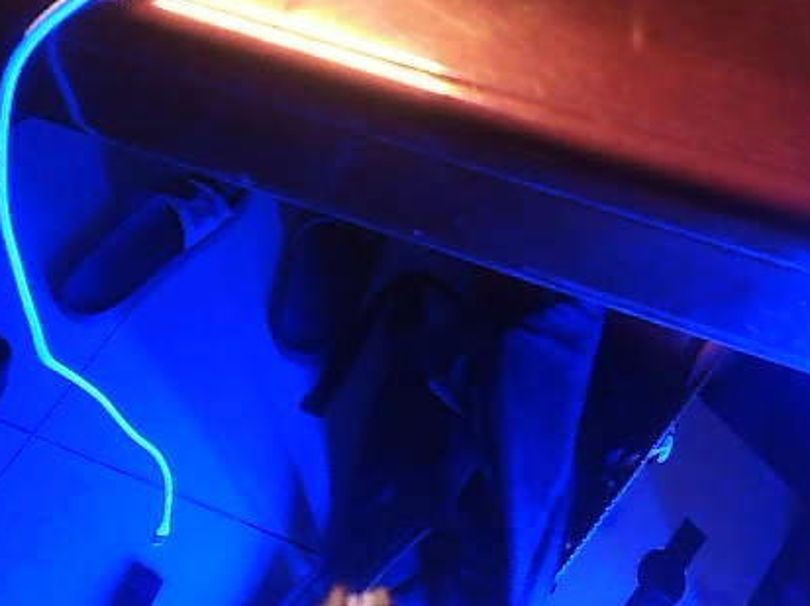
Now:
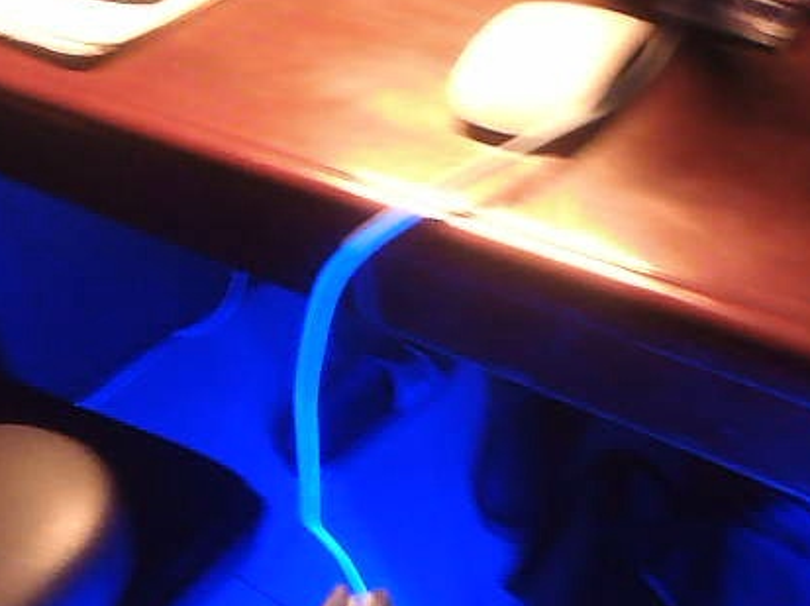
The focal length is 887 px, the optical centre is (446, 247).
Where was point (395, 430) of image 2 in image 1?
[184, 267]
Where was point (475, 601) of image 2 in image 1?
[276, 425]
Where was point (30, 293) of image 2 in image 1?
out of view
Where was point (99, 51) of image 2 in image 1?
out of view
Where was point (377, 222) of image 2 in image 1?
[62, 3]
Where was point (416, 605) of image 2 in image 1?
[216, 435]
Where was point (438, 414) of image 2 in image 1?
[230, 249]
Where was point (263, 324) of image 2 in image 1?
[27, 163]
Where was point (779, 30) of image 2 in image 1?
out of view
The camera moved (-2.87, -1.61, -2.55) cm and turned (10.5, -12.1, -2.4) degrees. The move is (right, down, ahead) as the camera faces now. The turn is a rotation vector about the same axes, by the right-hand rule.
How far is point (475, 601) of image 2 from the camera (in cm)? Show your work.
Same point in image 1: (276, 425)
Lens distortion: small
Without the rotation = (276, 425) rotated by (-10.5, 12.1, 2.4) degrees = (451, 594)
Disparity in x = 451 - 475 = -24 px
Pixels from centre = 451 - 446 = 5 px
Depth = (focal length * move right - pixels from centre * move ahead) / disparity = (887 * (-2.87) - 5 * (-2.55)) / (-24) = (-2545.69 - (-12.75)) / (-24) = -2532.94 / (-24) = 105.5 cm
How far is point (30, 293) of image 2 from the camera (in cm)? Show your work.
Same point in image 1: out of view, so can't triangulate
Depth by eye: about 112.2 cm
